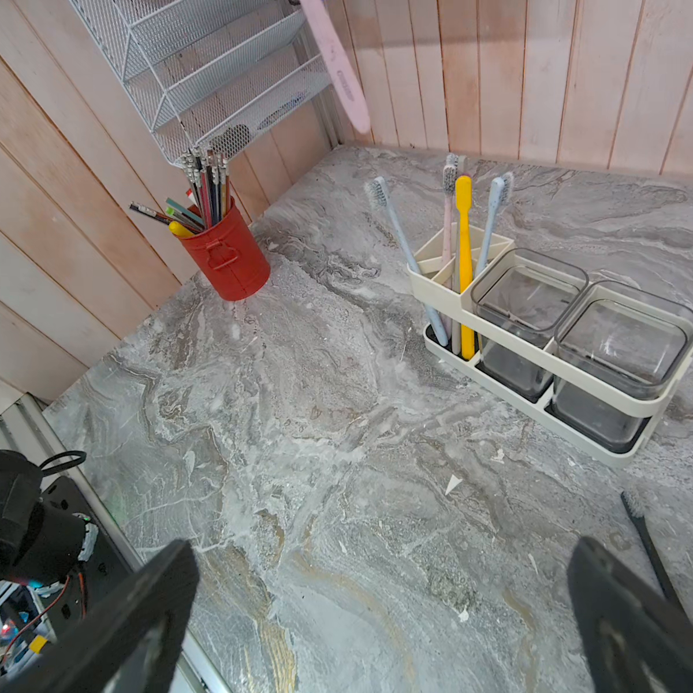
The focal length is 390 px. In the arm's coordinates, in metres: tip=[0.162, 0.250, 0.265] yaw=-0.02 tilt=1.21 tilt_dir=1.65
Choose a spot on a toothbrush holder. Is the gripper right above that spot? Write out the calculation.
Toothbrush holder: at (654, 402)
Going straight down, the gripper lands at: (481, 662)
Offset right in the picture ≈ 0.142 m
Offset up in the picture ≈ 0.119 m
Picture right, in the arm's axes = (cos(yaw), sin(yaw)) = (cos(-0.02), sin(-0.02)) = (1.000, -0.020)
Picture up, in the arm's axes = (-sin(yaw), cos(yaw)) = (0.020, 1.000)
Move = offset right · picture right + offset up · picture up = 0.142 · (1.000, -0.020) + 0.119 · (0.020, 1.000) = (0.144, 0.116) m
New position = tip + move = (0.162, 0.250) + (0.144, 0.116) = (0.306, 0.366) m
Distance to move = √(0.144² + 0.116²) = 0.185 m
Lined up (within 0.02 m)? 0.185 ≥ 0.02, so no
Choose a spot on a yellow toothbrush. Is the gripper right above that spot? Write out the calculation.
Yellow toothbrush: at (464, 264)
Going straight down, the gripper lands at: (481, 662)
Offset right in the picture ≈ 0.036 m (measured parallel to the ground, though from here the point appears left of the landing spot)
Offset up in the picture ≈ 0.255 m
Picture right, in the arm's axes = (cos(yaw), sin(yaw)) = (cos(-0.02), sin(-0.02)) = (1.000, -0.020)
Picture up, in the arm's axes = (-sin(yaw), cos(yaw)) = (0.020, 1.000)
Move = offset right · picture right + offset up · picture up = 0.036 · (1.000, -0.020) + 0.255 · (0.020, 1.000) = (0.041, 0.254) m
New position = tip + move = (0.162, 0.250) + (0.041, 0.254) = (0.203, 0.504) m
Distance to move = √(0.041² + 0.254²) = 0.257 m
Lined up (within 0.02 m)? 0.257 ≥ 0.02, so no
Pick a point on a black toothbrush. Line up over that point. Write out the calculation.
Black toothbrush: at (647, 552)
Going straight down, the gripper lands at: (481, 662)
Offset right in the picture ≈ 0.134 m
Offset up in the picture ≈ 0.060 m
Picture right, in the arm's axes = (cos(yaw), sin(yaw)) = (cos(-0.02), sin(-0.02)) = (1.000, -0.020)
Picture up, in the arm's axes = (-sin(yaw), cos(yaw)) = (0.020, 1.000)
Move = offset right · picture right + offset up · picture up = 0.134 · (1.000, -0.020) + 0.060 · (0.020, 1.000) = (0.135, 0.057) m
New position = tip + move = (0.162, 0.250) + (0.135, 0.057) = (0.297, 0.307) m
Distance to move = √(0.135² + 0.057²) = 0.147 m
Already lined up (within 0.02 m)? 0.147 ≥ 0.02, so no
